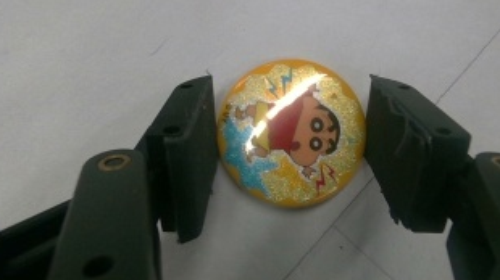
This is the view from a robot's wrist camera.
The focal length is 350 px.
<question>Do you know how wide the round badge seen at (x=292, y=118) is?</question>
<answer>42 mm</answer>
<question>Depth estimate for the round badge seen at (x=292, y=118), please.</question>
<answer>101 mm</answer>
